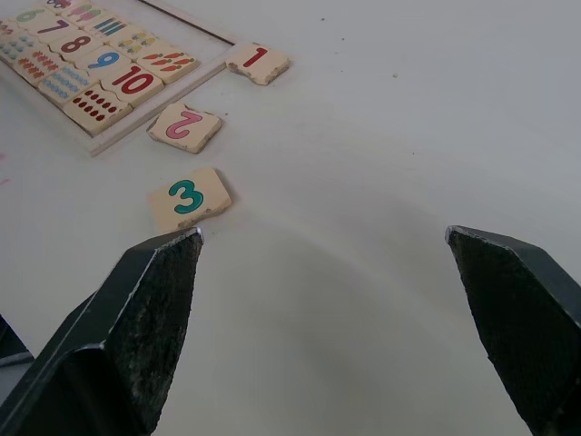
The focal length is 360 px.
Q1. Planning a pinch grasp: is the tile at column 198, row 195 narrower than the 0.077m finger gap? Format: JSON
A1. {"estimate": true}

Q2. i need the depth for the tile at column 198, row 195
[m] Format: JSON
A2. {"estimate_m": 0.17}

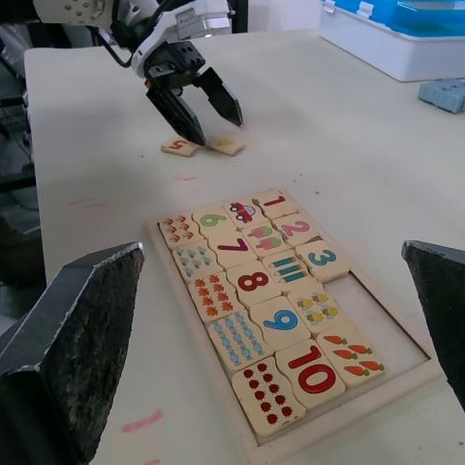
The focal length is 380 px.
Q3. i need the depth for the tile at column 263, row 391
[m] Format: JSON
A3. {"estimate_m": 0.20}

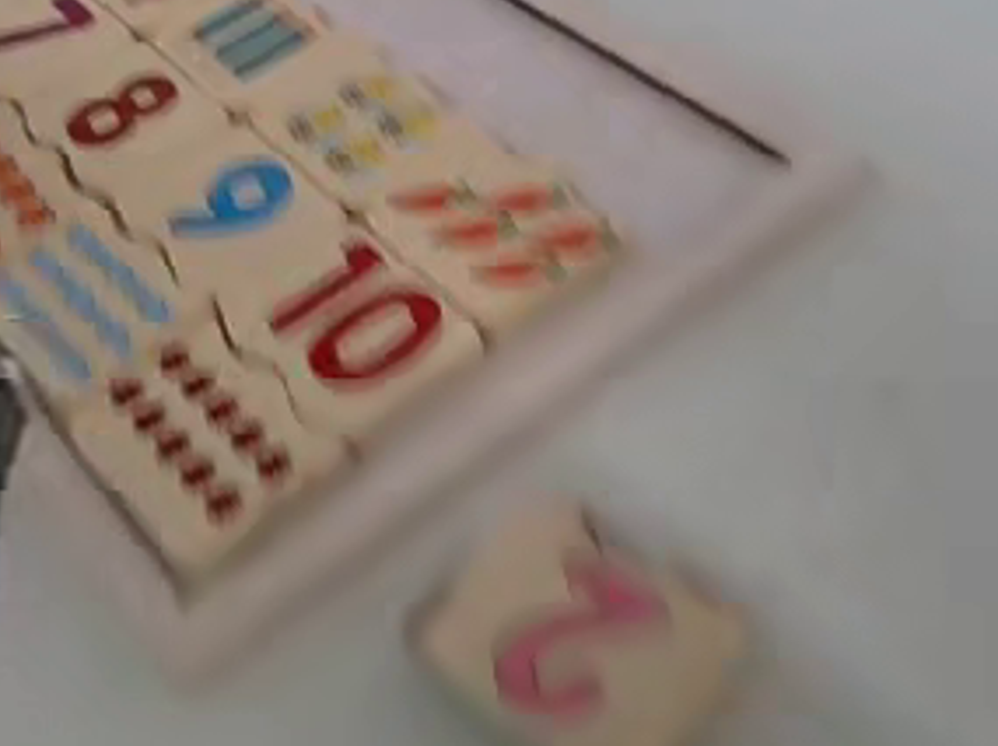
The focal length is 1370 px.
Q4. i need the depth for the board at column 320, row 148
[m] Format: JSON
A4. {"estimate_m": 0.23}

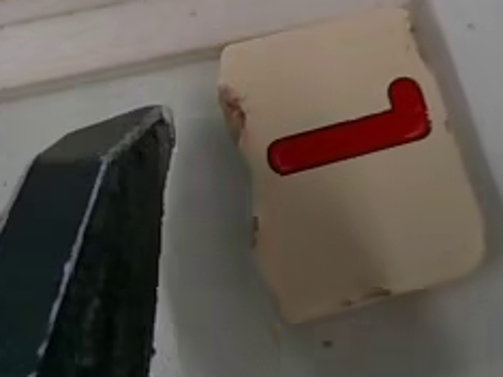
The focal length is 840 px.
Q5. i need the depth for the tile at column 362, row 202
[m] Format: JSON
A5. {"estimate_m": 0.10}

